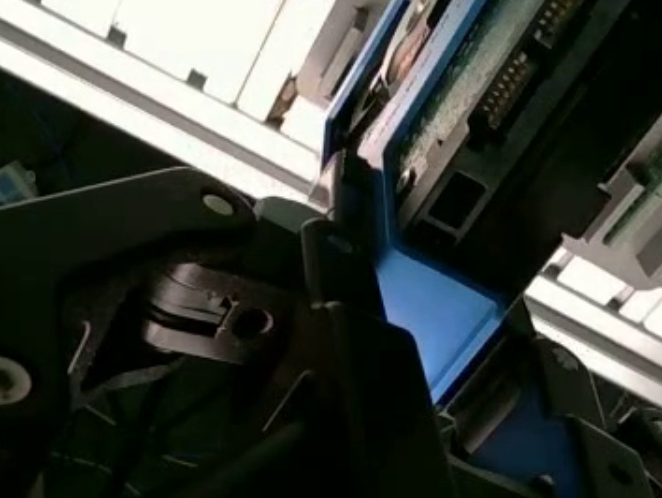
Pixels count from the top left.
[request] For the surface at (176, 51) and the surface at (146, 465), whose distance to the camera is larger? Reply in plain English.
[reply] As for the surface at (176, 51) and the surface at (146, 465), the farther away is the surface at (146, 465).
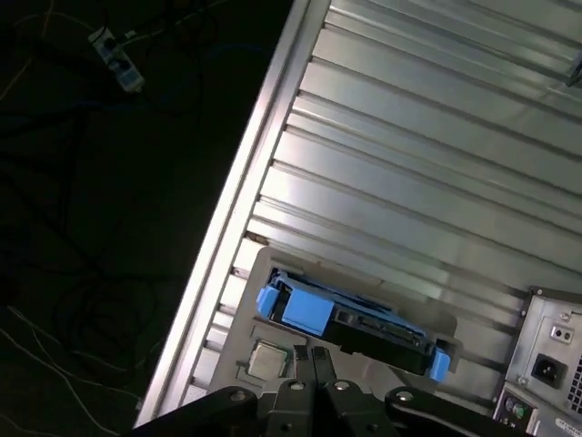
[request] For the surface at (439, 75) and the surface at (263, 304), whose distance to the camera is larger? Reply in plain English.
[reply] As for the surface at (439, 75) and the surface at (263, 304), the farther away is the surface at (439, 75).
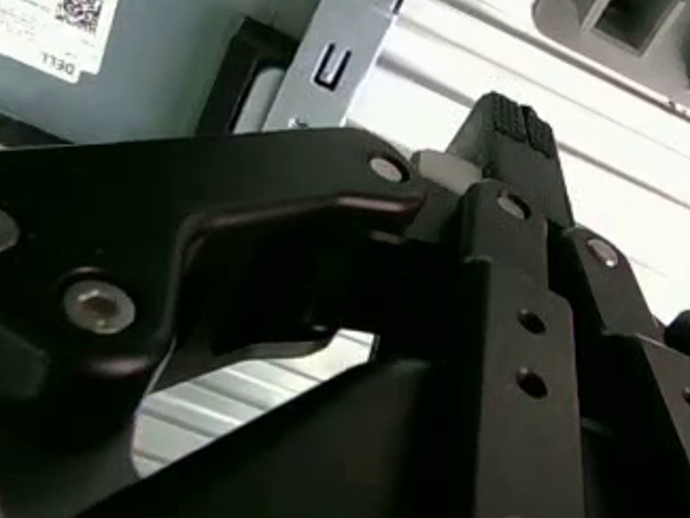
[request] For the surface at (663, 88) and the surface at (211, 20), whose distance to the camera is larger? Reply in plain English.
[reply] As for the surface at (663, 88) and the surface at (211, 20), the farther away is the surface at (663, 88).
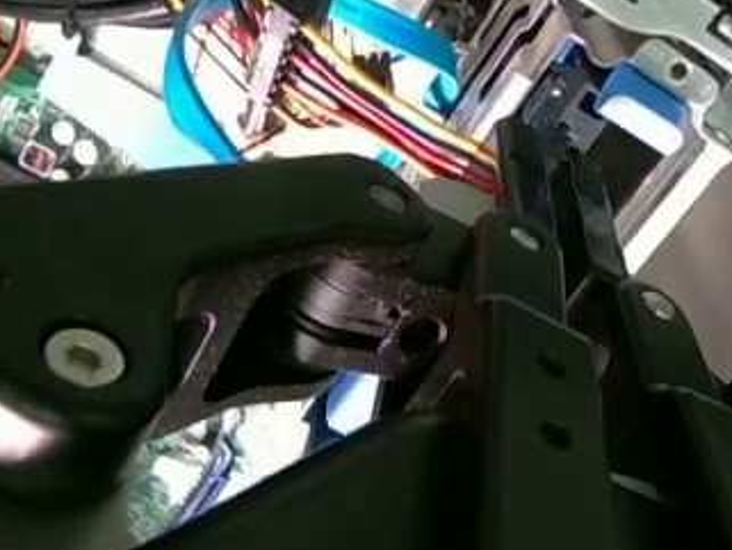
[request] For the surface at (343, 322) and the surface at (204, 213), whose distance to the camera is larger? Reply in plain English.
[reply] As for the surface at (343, 322) and the surface at (204, 213), the farther away is the surface at (343, 322).
